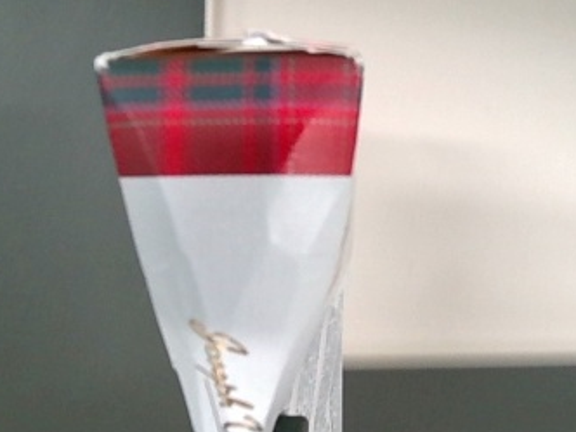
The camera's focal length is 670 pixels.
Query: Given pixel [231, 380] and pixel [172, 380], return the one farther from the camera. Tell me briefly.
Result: Of pixel [231, 380] and pixel [172, 380], the more distant from the viewpoint is pixel [172, 380].
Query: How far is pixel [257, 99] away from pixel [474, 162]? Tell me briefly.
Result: As the crow flies, pixel [257, 99] to pixel [474, 162] is 31.6 cm.
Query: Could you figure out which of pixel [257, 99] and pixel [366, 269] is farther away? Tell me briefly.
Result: Checking pixel [257, 99] against pixel [366, 269], the farther from the camera turns out to be pixel [366, 269].
